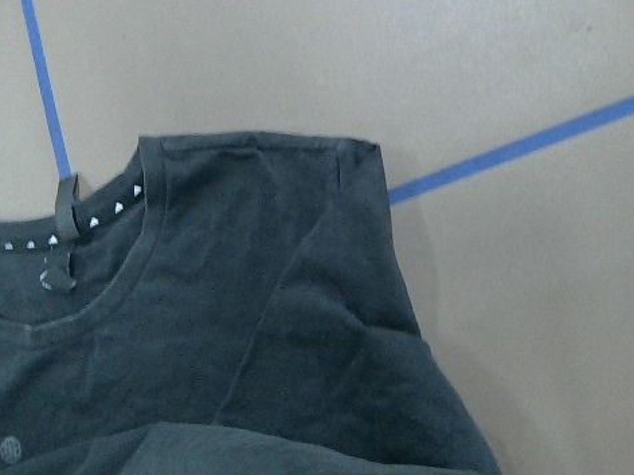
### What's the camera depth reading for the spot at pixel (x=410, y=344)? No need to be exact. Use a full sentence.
Relative to the camera, the spot at pixel (x=410, y=344) sits at a depth of 14 inches.

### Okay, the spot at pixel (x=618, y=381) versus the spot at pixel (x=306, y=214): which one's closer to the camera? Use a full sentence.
Of the spot at pixel (x=618, y=381) and the spot at pixel (x=306, y=214), the lower depth value goes to the spot at pixel (x=618, y=381).

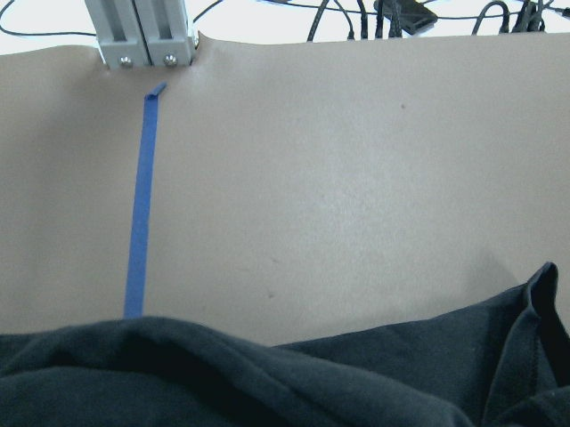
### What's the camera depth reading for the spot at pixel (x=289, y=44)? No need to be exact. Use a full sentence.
Relative to the camera, the spot at pixel (x=289, y=44) sits at a depth of 13 inches.

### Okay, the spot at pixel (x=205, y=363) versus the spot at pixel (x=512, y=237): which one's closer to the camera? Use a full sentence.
Of the spot at pixel (x=205, y=363) and the spot at pixel (x=512, y=237), the lower depth value goes to the spot at pixel (x=205, y=363).

